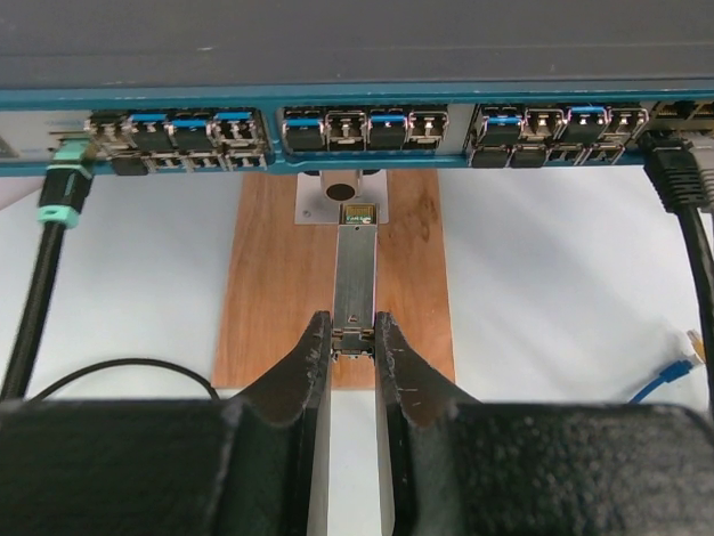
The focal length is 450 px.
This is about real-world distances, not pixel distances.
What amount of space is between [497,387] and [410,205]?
201 millimetres

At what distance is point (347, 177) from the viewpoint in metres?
0.404

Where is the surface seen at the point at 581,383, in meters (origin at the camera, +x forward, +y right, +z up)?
(0.408, 0.208, -0.107)

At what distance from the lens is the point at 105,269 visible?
0.457 m

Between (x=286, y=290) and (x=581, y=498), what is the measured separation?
41.5 cm

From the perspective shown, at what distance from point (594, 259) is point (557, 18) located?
362mm

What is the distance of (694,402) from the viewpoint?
0.398 metres

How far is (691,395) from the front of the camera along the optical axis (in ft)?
1.314

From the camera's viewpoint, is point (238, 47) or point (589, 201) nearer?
point (238, 47)

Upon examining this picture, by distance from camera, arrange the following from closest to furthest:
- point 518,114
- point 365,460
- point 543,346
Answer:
1. point 518,114
2. point 365,460
3. point 543,346

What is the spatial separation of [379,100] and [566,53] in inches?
2.65

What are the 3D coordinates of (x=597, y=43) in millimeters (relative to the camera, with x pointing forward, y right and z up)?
(153, 84, 78)

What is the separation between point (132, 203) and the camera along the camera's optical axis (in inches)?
19.39

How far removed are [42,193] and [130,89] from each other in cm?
4.9

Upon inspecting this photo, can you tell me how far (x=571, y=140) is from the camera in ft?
0.503

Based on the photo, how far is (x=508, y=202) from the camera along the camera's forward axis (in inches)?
19.38

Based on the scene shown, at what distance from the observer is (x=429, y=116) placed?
0.492 feet

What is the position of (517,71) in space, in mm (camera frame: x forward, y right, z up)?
(148, 54, 66)

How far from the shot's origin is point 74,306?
0.440m

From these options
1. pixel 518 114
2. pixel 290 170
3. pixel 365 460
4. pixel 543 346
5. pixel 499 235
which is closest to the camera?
pixel 518 114

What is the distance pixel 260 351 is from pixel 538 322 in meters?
0.269

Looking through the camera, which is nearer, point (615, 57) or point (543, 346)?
point (615, 57)
